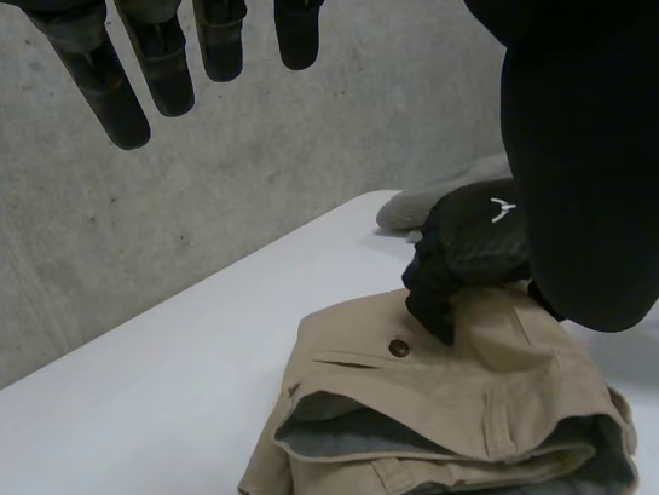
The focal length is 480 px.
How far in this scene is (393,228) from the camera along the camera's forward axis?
70.9cm

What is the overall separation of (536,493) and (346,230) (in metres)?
0.595

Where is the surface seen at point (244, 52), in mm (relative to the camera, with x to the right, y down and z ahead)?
(-141, -323, 785)

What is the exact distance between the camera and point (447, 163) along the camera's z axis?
1.247 meters

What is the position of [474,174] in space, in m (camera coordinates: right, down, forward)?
(0.192, -0.096, 0.636)

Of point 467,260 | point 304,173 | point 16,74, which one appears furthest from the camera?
point 304,173

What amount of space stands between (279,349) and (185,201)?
0.344 meters

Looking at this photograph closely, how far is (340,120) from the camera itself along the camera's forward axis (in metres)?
0.956

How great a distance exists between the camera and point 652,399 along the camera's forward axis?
31.7 cm

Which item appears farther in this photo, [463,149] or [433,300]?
[463,149]

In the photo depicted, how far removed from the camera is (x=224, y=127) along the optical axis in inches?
30.26

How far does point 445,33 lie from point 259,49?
59.5 centimetres

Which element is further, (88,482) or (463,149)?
(463,149)

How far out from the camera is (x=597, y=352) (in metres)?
0.373

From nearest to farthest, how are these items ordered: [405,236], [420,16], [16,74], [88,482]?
1. [88,482]
2. [16,74]
3. [405,236]
4. [420,16]

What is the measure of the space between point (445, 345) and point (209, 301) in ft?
1.325

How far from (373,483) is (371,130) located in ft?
2.882

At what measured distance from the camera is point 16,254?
572 millimetres

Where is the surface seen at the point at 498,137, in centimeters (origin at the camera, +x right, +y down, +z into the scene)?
(50.5, -32.9, 143.4)

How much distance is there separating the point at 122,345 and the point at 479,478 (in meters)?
0.494

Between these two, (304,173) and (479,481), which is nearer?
(479,481)

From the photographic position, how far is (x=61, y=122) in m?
0.597

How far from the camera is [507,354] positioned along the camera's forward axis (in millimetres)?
285
